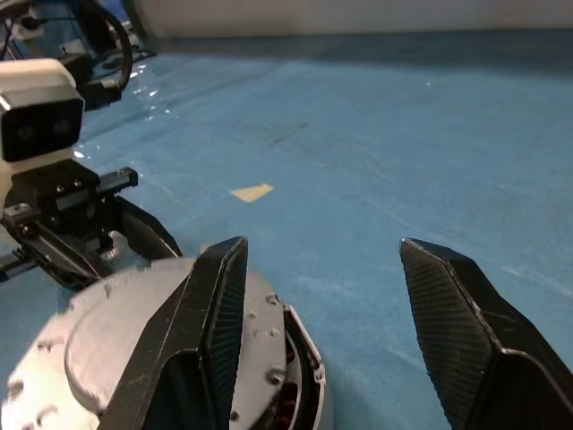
In camera coordinates, point (435, 297) has a depth of 8.0cm.
distance from point (435, 297) to point (262, 410) is roughly 5.5cm
Weighing point (262, 410) against point (337, 357) for camera distance, the nearer is point (262, 410).
